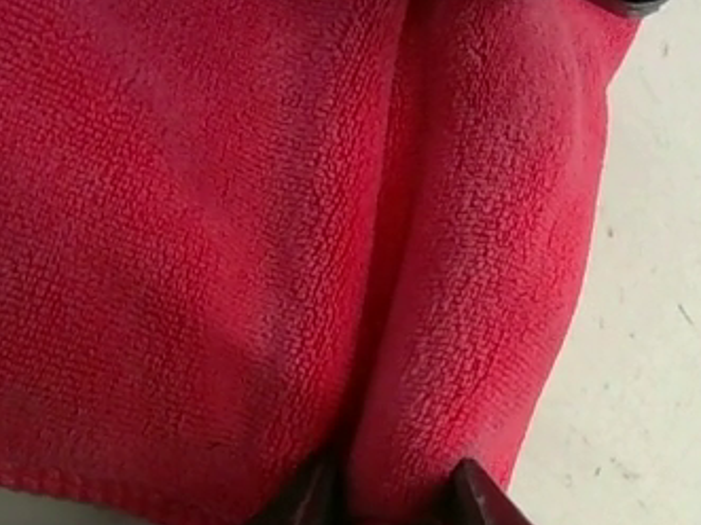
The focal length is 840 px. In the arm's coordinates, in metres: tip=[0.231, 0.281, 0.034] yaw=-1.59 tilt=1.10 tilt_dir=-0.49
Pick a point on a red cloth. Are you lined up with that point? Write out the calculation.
Red cloth: pixel (138, 180)
Where the gripper would land, going straight down: (390, 479)
Gap right in the image: about -0.043 m
Gap up in the image: about 0.049 m
Image right, in the arm's axes = (cos(yaw), sin(yaw)) = (cos(-1.59), sin(-1.59)) = (-0.019, -1.000)
Image up, in the arm's axes = (-sin(yaw), cos(yaw)) = (1.000, -0.019)
Move = gap right * image right + gap up * image up = -0.043 * (-0.019, -1.000) + 0.049 * (1.000, -0.019) = (0.050, 0.042) m
New position = tip + move = (0.231, 0.281) + (0.050, 0.042) = (0.281, 0.323) m
Length of the move = sqrt(0.050^2 + 0.042^2) = 0.065 m
Lined up (within 0.02 m)? 0.065 >= 0.02, so no
